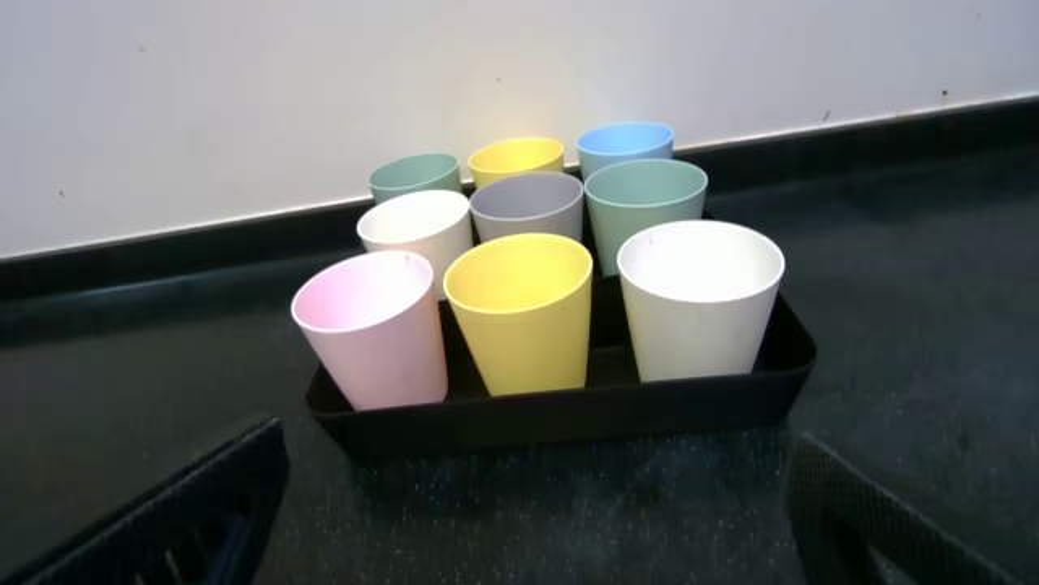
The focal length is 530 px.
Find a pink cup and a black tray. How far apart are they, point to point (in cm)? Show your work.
Pink cup: pixel (395, 346), depth ≈ 27.6 cm
Black tray: pixel (622, 407), depth ≈ 27.3 cm
Difference in the image plane ≈ 12.2 cm
Depth difference = 27.6 - 27.3 = 0.3 cm
Total distance = √(difference in the image plane² + depth difference²) = √(12.2² + 0.3²) = 12.2 cm
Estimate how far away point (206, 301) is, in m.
0.495
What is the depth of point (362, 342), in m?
0.265
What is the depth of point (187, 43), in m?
0.442
